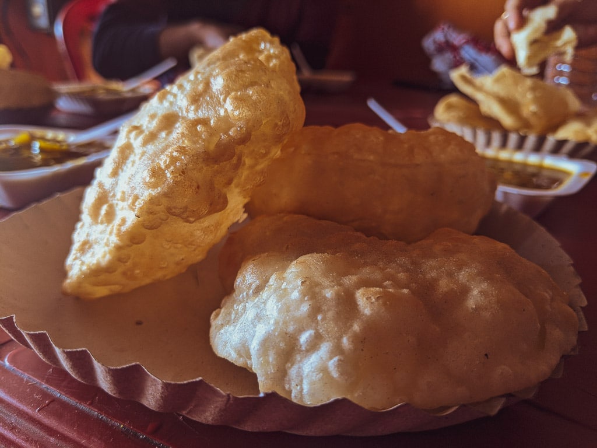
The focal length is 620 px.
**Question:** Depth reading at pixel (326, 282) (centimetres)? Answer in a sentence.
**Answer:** The depth of pixel (326, 282) is 22.8cm.

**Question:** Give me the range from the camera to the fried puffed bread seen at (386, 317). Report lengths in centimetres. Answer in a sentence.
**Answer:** As far as I can tell, the fried puffed bread seen at (386, 317) is 21.4cm from the camera.

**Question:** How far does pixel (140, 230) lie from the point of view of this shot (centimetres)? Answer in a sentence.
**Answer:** From where the picture was taken, pixel (140, 230) is about 25.7cm away.

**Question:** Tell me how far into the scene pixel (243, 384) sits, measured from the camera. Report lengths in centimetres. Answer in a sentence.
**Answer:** The image puts pixel (243, 384) at a depth of 24.9cm.

